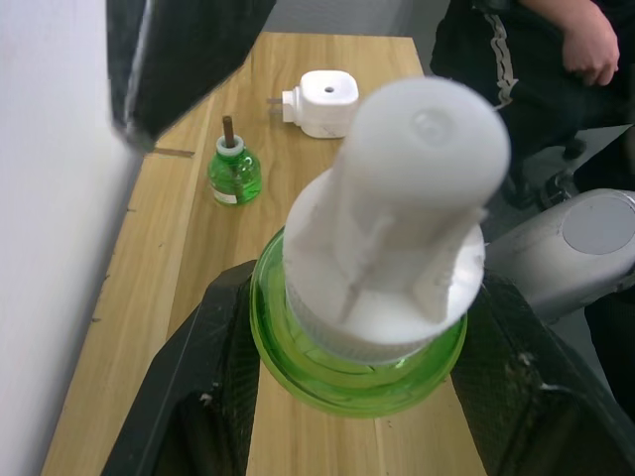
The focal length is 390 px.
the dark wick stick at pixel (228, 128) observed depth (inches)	11.3
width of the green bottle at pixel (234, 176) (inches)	1.5
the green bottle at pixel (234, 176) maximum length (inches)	2.2
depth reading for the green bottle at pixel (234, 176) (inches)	12.1
